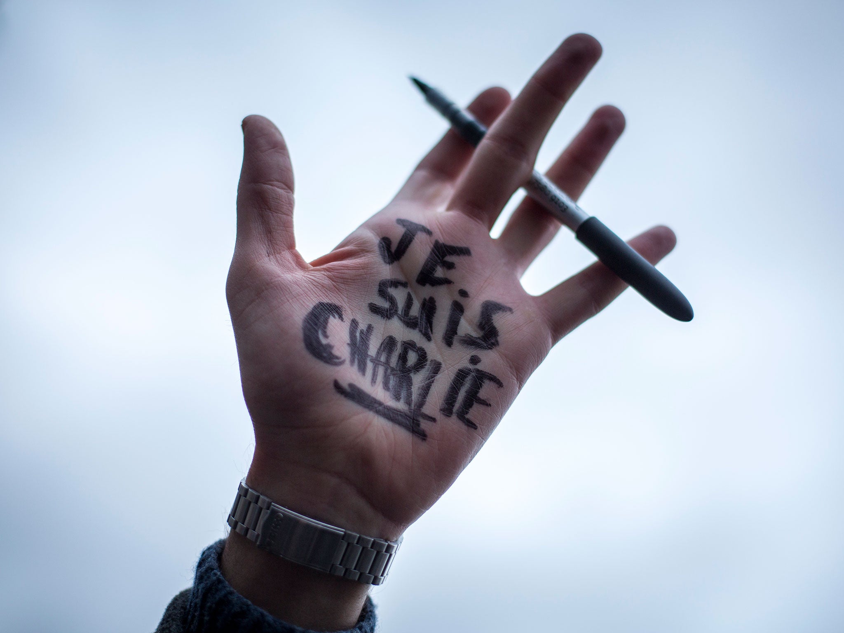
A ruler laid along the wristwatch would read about 0.053 m.
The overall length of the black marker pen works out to 0.154 m.
